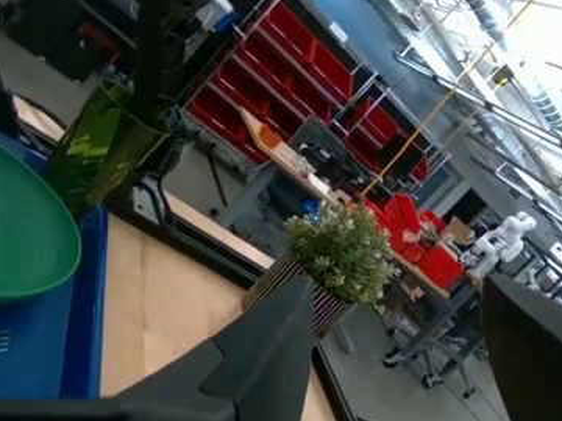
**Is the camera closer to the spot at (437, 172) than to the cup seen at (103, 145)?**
no

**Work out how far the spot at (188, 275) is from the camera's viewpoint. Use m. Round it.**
~0.7 meters

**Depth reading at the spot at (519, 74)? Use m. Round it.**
~4.8 meters

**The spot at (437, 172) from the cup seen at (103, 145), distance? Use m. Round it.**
~5.2 meters

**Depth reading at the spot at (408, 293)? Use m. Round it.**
~4.3 meters

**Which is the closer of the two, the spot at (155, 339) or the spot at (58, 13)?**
the spot at (155, 339)

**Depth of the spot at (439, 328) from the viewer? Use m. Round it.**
~3.7 meters

